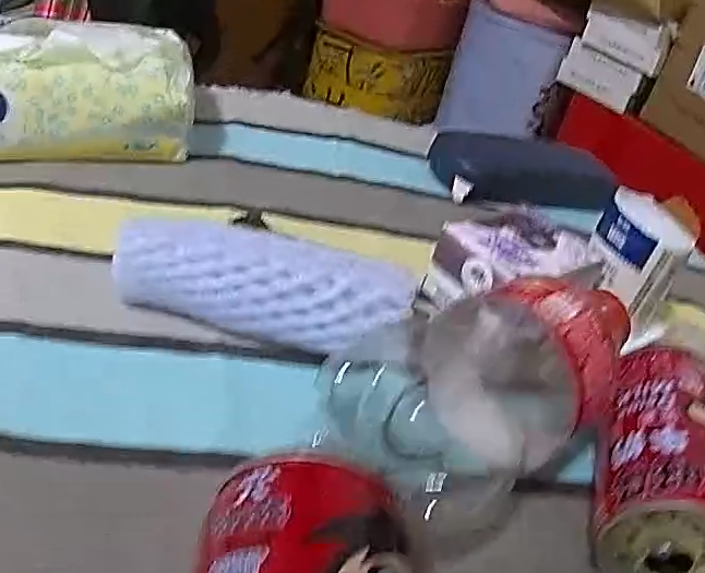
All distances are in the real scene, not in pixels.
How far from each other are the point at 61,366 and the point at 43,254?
2.60 inches

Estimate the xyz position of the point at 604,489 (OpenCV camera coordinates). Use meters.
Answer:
(0.081, 0.060, 0.195)

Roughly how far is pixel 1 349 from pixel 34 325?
1.6 cm

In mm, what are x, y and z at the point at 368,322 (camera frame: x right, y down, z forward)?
(5, 12, 231)

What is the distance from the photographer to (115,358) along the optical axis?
0.702ft

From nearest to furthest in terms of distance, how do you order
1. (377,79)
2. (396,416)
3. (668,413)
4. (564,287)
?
(396,416) → (668,413) → (564,287) → (377,79)

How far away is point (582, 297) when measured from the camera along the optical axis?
220 millimetres

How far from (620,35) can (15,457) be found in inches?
37.53

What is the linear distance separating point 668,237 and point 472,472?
7.37 inches

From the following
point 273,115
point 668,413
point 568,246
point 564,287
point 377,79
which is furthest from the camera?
point 377,79

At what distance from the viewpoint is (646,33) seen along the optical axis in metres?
0.847

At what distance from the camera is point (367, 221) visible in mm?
338

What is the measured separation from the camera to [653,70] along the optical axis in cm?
86.6

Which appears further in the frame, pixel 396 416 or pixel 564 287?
pixel 564 287

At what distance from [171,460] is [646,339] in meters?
0.253

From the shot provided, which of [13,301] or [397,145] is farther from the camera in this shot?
[397,145]

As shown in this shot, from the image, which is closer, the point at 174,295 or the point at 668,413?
the point at 668,413

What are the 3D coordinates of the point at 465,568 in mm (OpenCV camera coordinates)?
(35, 82, 185)

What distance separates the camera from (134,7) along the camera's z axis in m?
0.601

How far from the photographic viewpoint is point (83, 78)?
292 mm

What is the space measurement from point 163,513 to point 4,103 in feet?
0.719

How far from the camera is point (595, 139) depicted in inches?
37.95

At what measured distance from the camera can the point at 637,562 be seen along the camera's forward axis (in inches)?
7.37
